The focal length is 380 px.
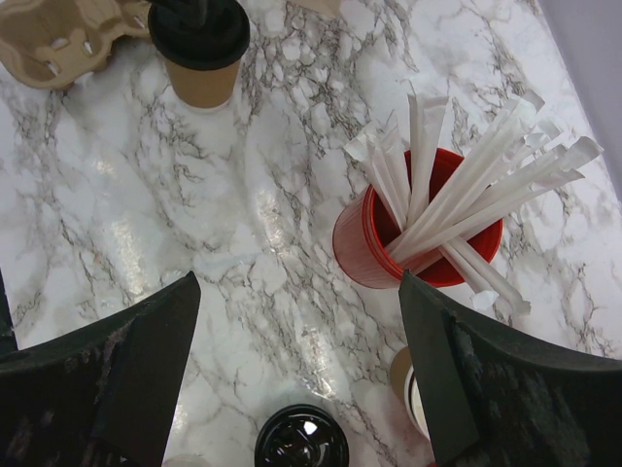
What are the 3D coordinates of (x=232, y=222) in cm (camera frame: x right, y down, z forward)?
(-8.8, -1.4, 41.6)

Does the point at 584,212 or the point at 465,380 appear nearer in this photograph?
the point at 465,380

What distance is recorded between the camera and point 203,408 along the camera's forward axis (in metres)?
0.384

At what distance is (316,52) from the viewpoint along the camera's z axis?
45.9 cm

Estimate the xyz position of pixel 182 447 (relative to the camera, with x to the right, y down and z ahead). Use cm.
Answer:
(-13.1, 21.0, 37.6)

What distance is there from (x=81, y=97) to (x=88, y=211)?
12.9 cm

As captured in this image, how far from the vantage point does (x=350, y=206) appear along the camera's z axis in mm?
376

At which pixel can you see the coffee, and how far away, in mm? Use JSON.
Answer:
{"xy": [200, 53], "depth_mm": 333}

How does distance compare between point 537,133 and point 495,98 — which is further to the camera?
point 495,98

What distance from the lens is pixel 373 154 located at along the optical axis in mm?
226

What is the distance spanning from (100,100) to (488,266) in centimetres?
42.5

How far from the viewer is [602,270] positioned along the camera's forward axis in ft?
1.517

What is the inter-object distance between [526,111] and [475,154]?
0.039 metres

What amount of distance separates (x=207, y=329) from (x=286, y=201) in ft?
0.524

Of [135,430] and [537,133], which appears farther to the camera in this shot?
[537,133]

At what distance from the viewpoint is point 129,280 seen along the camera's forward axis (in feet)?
1.292

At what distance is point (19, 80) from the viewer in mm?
371

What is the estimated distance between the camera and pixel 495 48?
49.1 centimetres
